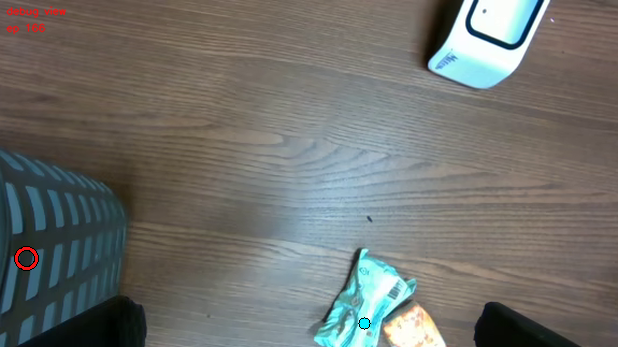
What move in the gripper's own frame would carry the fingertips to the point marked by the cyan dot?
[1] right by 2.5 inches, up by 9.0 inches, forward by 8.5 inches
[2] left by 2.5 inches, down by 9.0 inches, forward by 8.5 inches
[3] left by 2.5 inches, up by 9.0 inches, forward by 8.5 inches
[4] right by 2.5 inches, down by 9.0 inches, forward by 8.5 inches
[4] right by 2.5 inches, down by 9.0 inches, forward by 8.5 inches
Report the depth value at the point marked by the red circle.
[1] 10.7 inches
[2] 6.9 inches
[2] 6.9 inches
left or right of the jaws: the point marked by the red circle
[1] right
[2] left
[2] left
